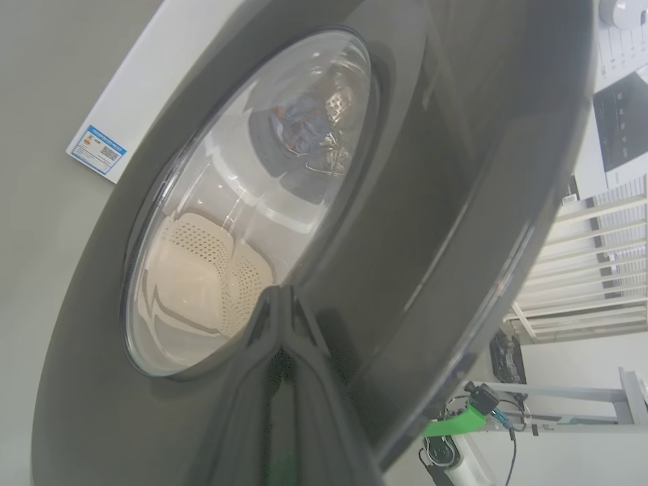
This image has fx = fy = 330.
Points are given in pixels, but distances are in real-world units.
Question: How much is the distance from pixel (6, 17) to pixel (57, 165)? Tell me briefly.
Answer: It comes to 30.3cm.

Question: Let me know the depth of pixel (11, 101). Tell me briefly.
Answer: Around 49.8cm.

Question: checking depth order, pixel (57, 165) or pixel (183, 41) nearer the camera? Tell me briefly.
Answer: Closer: pixel (183, 41)

